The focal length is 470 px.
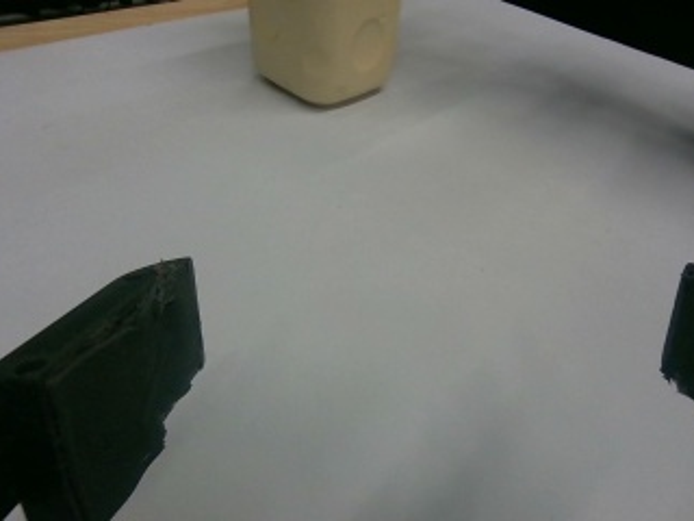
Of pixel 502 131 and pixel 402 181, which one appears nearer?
pixel 402 181

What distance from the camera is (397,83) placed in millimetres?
371

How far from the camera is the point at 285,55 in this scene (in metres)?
0.31

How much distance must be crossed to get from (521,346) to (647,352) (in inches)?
2.35

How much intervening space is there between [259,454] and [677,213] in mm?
281

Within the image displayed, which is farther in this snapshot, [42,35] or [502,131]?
[42,35]

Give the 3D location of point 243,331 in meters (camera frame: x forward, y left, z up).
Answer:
(0.192, 0.040, -0.028)

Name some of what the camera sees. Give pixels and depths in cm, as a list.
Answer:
- cup [326,51]: 29.4 cm

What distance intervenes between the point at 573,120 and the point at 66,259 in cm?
34.9

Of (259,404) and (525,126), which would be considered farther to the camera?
(525,126)

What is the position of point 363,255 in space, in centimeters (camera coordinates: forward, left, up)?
(22.9, -0.8, 0.3)

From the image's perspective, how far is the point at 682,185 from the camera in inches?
11.93

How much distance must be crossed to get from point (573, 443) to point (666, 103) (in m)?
0.38

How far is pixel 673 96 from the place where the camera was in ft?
1.35

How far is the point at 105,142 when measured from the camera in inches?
10.94

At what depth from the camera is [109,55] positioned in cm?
35.7

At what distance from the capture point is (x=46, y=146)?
0.888 ft

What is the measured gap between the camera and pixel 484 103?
36.1 cm
